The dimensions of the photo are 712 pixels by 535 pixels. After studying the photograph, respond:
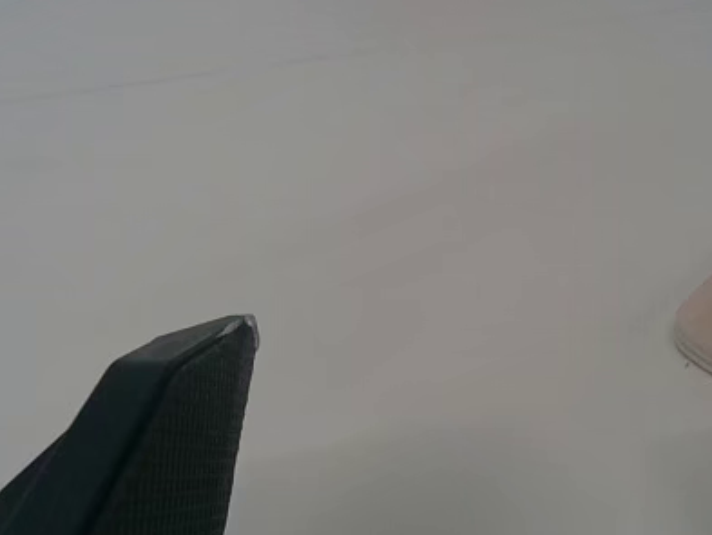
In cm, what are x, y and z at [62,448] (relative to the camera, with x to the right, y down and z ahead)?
(-2.7, 1.7, 7.0)

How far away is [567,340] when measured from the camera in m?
0.162

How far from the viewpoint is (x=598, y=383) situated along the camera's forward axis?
15.0 centimetres

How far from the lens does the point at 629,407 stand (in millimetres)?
142

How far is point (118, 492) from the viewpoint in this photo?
65 mm

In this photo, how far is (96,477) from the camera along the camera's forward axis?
0.213ft

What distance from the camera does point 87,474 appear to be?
6.6 centimetres

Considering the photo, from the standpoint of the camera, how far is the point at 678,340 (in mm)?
156

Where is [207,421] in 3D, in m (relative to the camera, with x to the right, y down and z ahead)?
(-0.017, 0.018, 0.085)

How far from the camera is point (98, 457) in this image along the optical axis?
0.220 ft

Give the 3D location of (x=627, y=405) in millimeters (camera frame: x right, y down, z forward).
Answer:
(56, 29, 143)

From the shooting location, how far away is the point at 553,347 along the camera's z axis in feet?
0.529
